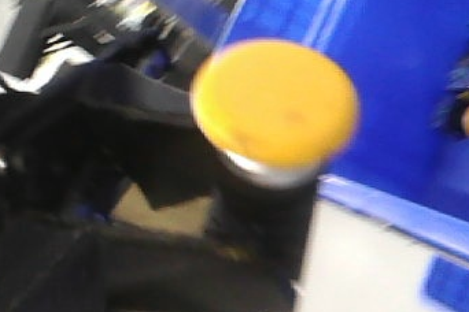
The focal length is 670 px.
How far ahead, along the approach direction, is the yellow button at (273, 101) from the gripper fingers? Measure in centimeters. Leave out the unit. 4
